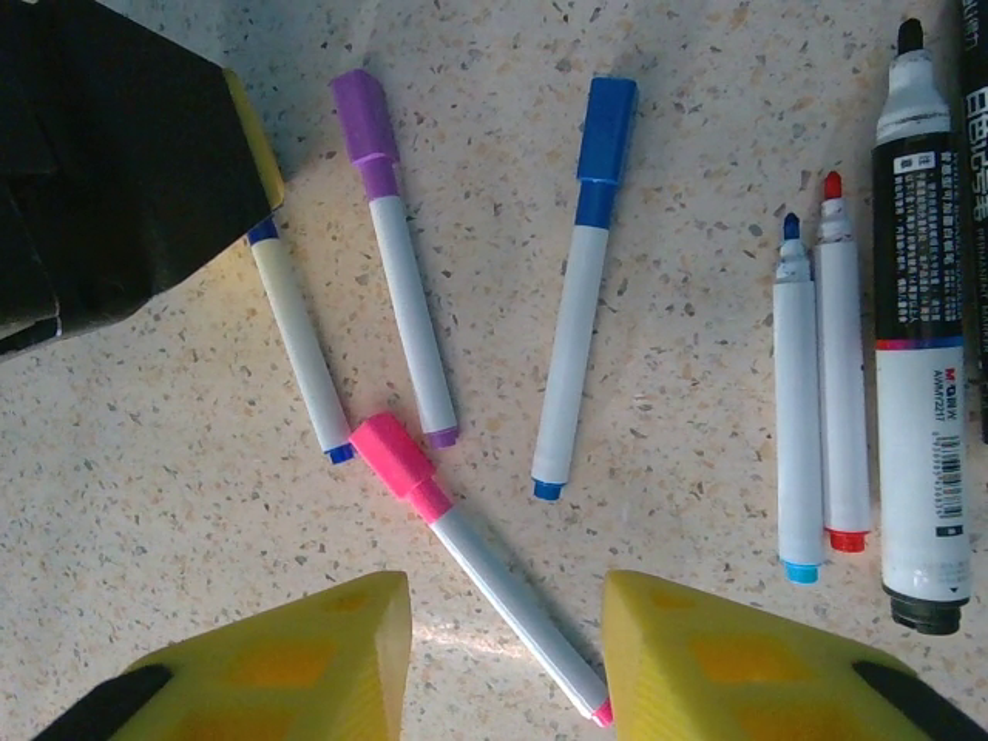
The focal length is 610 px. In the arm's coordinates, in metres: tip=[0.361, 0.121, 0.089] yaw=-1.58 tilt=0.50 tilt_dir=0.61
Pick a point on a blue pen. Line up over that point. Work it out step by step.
Blue pen: pixel (612, 101)
Spot straight below the gripper: (589, 486)
Offset right in the image ≈ 0.008 m
Offset up in the image ≈ 0.097 m
Image right, in the arm's axes = (cos(yaw), sin(yaw)) = (cos(-1.58), sin(-1.58)) = (-0.009, -1.000)
Image up, in the arm's axes = (-sin(yaw), cos(yaw)) = (1.000, -0.009)
Move = offset right * image right + offset up * image up = 0.008 * (-0.009, -1.000) + 0.097 * (1.000, -0.009) = (0.097, -0.009) m
Target = tip + move = (0.361, 0.121) + (0.097, -0.009) = (0.458, 0.112) m
Distance to move = sqrt(0.097^2 + (-0.009)^2) = 0.097 m
Lined up already (within 0.02 m)? 0.097 >= 0.02, so no
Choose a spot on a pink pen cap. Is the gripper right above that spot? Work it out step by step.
Pink pen cap: pixel (382, 440)
Spot straight below the gripper: (589, 486)
Offset right in the image ≈ -0.059 m
Offset up in the image ≈ 0.011 m
Image right, in the arm's axes = (cos(yaw), sin(yaw)) = (cos(-1.58), sin(-1.58)) = (-0.009, -1.000)
Image up, in the arm's axes = (-sin(yaw), cos(yaw)) = (1.000, -0.009)
Move = offset right * image right + offset up * image up = -0.059 * (-0.009, -1.000) + 0.011 * (1.000, -0.009) = (0.012, 0.059) m
Target = tip + move = (0.361, 0.121) + (0.012, 0.059) = (0.373, 0.180) m
Distance to move = sqrt(0.012^2 + 0.059^2) = 0.060 m
Lined up (within 0.02 m)? 0.060 >= 0.02, so no
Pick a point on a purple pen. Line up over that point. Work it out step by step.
Purple pen: pixel (362, 107)
Spot straight below the gripper: (589, 486)
Offset right in the image ≈ -0.059 m
Offset up in the image ≈ 0.104 m
Image right, in the arm's axes = (cos(yaw), sin(yaw)) = (cos(-1.58), sin(-1.58)) = (-0.009, -1.000)
Image up, in the arm's axes = (-sin(yaw), cos(yaw)) = (1.000, -0.009)
Move = offset right * image right + offset up * image up = -0.059 * (-0.009, -1.000) + 0.104 * (1.000, -0.009) = (0.105, 0.058) m
Target = tip + move = (0.361, 0.121) + (0.105, 0.058) = (0.466, 0.179) m
Distance to move = sqrt(0.105^2 + 0.058^2) = 0.120 m
Lined up already (within 0.02 m)? 0.120 >= 0.02, so no
